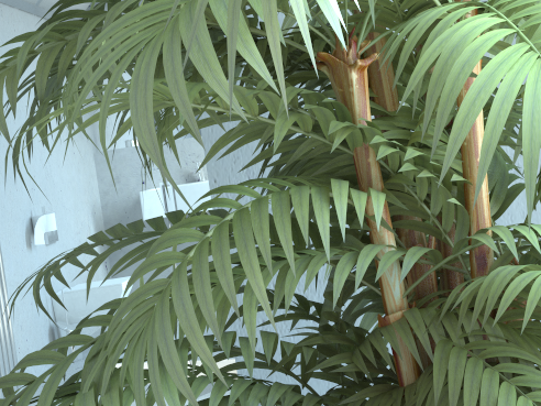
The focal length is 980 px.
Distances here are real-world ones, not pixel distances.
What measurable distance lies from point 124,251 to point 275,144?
1348mm

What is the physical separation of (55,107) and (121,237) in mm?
218

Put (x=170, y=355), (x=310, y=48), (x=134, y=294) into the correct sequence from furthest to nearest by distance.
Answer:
(x=134, y=294) → (x=170, y=355) → (x=310, y=48)

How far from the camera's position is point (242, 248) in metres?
0.81

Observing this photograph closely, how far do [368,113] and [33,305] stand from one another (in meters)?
1.38

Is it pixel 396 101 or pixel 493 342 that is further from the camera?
pixel 396 101

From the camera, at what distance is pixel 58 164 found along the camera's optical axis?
2.10 m

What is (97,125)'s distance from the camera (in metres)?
2.09

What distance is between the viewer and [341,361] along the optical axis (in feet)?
3.16

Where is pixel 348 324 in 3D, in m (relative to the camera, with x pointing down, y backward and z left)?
(0.13, -1.07, -0.08)

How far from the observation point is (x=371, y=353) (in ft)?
3.07

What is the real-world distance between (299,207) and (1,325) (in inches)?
57.6

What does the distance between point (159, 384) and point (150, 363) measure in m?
0.02

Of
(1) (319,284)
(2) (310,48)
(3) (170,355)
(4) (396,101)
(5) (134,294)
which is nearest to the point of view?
(2) (310,48)

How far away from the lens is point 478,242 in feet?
2.99

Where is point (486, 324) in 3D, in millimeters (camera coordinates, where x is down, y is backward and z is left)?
(108, -868, -193)

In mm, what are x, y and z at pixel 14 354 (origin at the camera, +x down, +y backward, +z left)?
(315, -2141, 533)

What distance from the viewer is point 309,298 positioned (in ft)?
6.77

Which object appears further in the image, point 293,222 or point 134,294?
point 293,222

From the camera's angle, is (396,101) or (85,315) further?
(85,315)

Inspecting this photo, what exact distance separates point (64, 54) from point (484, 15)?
0.48m

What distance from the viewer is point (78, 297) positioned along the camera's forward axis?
212cm

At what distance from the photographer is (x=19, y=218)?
212cm
